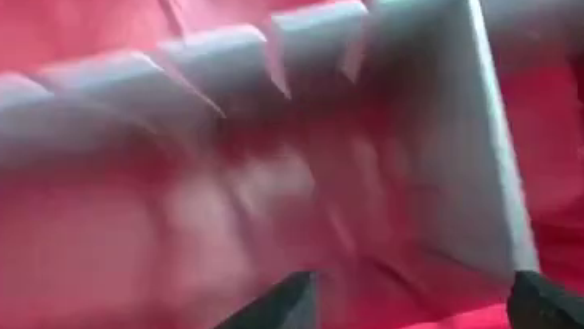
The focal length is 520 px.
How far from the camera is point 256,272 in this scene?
11.39 inches

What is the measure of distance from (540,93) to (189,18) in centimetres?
21.6

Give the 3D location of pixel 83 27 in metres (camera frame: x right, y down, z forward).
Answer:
(-0.121, -0.080, 0.333)

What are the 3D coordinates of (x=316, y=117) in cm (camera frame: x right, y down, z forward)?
(1.5, -2.6, 29.4)

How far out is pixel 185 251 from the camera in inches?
11.55

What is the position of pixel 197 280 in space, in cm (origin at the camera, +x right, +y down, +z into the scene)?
(-5.1, 6.4, 29.1)

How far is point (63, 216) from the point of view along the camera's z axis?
0.298 metres

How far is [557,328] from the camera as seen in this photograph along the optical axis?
3.02 inches

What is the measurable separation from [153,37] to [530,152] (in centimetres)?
23.5

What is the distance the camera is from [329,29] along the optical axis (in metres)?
0.159

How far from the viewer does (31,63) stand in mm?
332

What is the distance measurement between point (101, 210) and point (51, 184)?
2.8 cm

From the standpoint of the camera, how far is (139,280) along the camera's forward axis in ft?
0.961

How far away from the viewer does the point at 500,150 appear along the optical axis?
148mm

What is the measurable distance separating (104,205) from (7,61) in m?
0.109

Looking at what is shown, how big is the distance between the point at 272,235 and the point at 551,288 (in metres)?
0.213

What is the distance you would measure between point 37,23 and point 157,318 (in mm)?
187

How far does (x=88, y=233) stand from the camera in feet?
0.974
